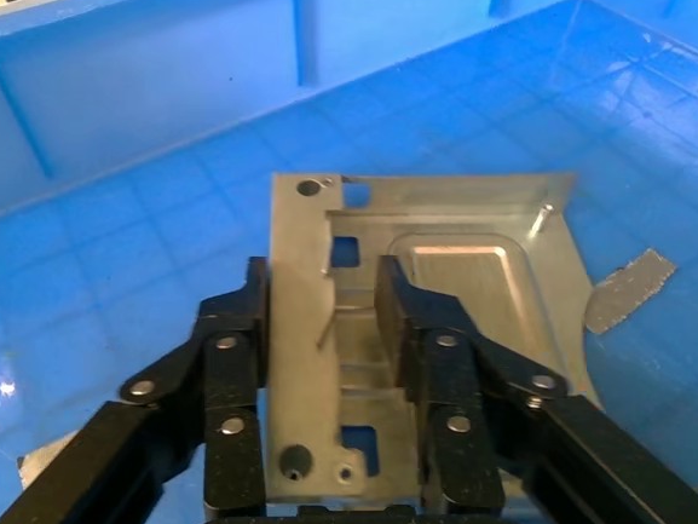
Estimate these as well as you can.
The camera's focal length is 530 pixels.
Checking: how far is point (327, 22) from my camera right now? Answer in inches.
10.7 inches
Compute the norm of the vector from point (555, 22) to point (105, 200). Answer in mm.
306 millimeters
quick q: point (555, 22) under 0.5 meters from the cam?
Yep
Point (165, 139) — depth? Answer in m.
0.264 meters
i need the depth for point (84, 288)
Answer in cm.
21.5 centimeters
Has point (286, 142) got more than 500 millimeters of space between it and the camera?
Nope
